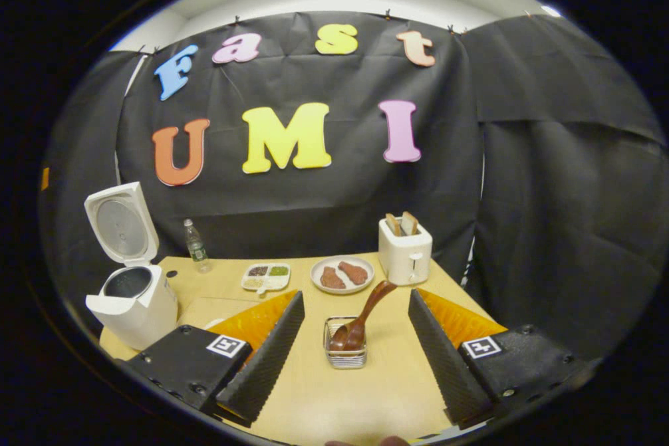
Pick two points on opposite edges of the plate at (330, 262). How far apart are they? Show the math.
Physical span ≈ 20.0 cm
Edges: (310, 275), (373, 275)
Span in the image = 373 - 310 = 63 px
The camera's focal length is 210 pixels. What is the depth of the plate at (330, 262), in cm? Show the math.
Depth = focal length × physical span / span in the image = 210 × 20.0 / 63 = 66.7 cm
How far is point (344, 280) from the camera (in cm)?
62.0
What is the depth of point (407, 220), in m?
0.655
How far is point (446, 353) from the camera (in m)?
0.068
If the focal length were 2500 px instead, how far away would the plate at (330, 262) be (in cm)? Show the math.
Depth = focal length × physical span / span in the image = 2500 × 20.0 / 63 = 793.7 cm
